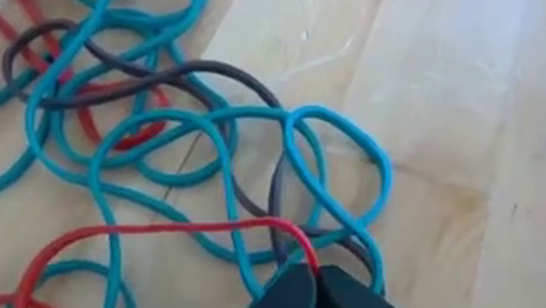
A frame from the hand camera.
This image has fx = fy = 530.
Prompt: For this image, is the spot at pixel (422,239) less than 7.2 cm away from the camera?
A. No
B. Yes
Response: A.

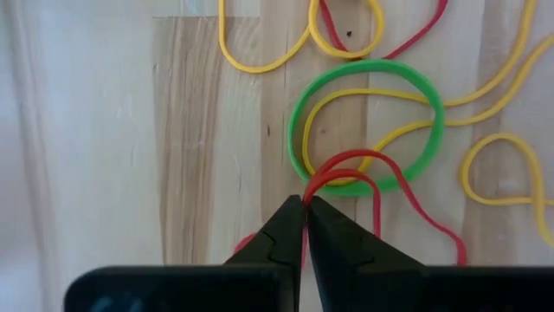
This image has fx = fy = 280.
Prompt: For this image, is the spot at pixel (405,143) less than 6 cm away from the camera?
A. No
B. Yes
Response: A.

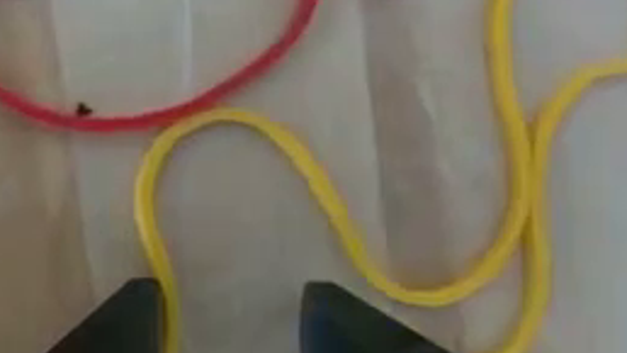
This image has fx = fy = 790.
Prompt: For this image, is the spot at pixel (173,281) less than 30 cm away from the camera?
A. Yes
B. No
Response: A.

